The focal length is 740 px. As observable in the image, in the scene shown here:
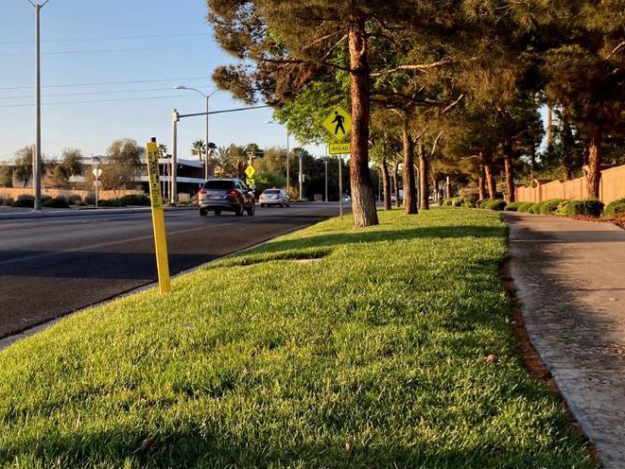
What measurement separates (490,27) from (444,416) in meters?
14.1

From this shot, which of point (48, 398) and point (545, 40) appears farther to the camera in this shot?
point (545, 40)

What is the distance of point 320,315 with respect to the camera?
5.92 m

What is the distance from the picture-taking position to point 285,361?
4.50 meters

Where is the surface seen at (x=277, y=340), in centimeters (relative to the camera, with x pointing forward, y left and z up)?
(507, 24, -73)

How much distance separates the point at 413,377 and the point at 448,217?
58.9 ft

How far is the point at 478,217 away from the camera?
2263 centimetres

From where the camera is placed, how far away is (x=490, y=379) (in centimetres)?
422

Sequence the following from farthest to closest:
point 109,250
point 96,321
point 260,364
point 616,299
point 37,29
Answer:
1. point 37,29
2. point 109,250
3. point 616,299
4. point 96,321
5. point 260,364

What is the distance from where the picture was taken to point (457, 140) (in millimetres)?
36566

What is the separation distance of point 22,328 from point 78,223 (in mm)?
19281

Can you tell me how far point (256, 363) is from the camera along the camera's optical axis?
4450mm

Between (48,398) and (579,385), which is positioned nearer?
(48,398)

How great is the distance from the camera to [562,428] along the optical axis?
3615 mm

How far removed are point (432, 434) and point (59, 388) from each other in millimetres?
2034

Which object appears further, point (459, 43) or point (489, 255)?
point (459, 43)

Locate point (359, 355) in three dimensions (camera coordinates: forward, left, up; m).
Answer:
(4.65, -0.29, -0.75)

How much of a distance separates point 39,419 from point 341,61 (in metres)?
21.9

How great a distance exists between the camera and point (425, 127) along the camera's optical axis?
27478mm

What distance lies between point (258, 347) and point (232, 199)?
2989 cm

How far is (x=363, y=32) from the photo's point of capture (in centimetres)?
1726

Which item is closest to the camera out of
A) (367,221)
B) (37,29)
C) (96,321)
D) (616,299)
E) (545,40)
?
(96,321)

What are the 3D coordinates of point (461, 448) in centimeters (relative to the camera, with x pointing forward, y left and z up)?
(319, -63, -91)
